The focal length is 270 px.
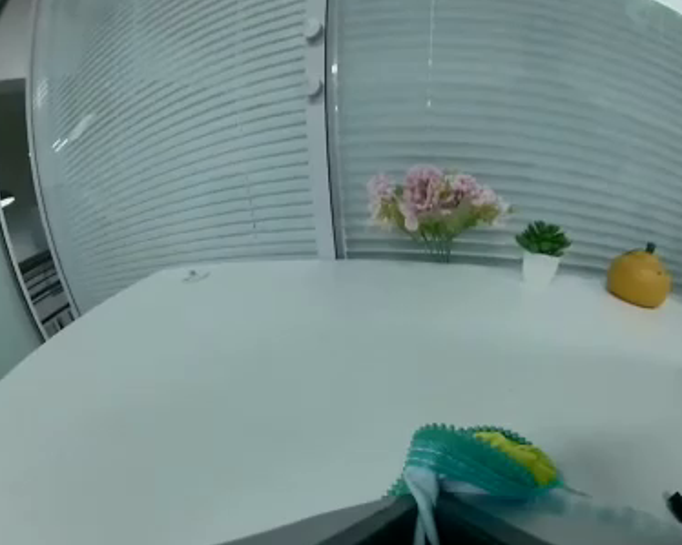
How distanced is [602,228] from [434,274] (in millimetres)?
307

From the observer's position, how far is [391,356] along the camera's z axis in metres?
0.221

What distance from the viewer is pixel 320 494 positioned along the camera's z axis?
115 mm

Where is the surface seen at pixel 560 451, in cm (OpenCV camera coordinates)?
(12.6, 10.0, 10.3)

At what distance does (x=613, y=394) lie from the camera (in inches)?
5.08

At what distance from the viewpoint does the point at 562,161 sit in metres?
0.346

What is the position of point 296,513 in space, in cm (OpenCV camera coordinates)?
(-3.1, 11.6, 10.7)

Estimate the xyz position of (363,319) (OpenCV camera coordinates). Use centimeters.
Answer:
(2.3, 4.9, 28.8)

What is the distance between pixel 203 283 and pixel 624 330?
2.005 feet

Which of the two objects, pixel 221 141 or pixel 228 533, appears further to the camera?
pixel 221 141

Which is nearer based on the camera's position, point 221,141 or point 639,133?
point 639,133

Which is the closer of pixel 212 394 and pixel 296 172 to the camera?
pixel 212 394

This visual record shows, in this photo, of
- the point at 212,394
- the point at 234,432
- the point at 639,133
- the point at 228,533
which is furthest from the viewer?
the point at 639,133

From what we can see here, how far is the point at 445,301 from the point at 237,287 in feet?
0.985

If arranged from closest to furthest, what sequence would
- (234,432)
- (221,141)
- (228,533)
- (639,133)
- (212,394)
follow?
(228,533), (234,432), (212,394), (639,133), (221,141)

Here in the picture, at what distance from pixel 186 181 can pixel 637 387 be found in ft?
2.491

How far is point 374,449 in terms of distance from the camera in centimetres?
13.6

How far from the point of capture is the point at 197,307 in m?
0.381

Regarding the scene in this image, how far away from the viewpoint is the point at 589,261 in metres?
0.361

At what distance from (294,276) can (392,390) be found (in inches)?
11.56

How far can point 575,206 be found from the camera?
354 millimetres

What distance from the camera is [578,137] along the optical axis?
32.6 cm

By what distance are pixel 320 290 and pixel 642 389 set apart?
1.230 ft
